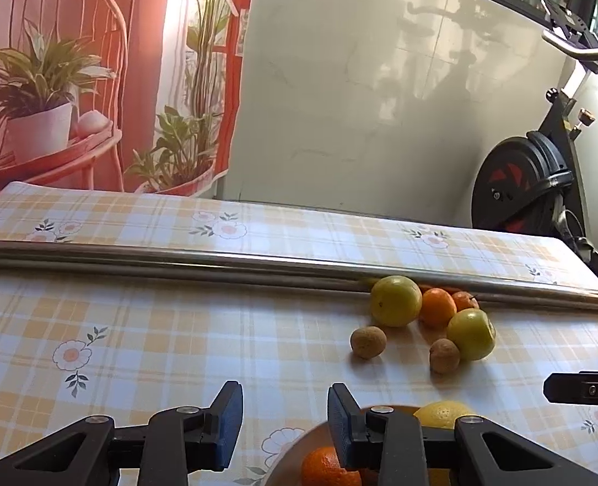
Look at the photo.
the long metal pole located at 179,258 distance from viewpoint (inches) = 14
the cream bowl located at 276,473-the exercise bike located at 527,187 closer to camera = cream bowl
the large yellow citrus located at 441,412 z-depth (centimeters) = 23
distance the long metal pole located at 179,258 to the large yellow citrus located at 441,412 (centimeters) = 25
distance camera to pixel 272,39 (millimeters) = 1257
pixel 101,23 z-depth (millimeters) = 622
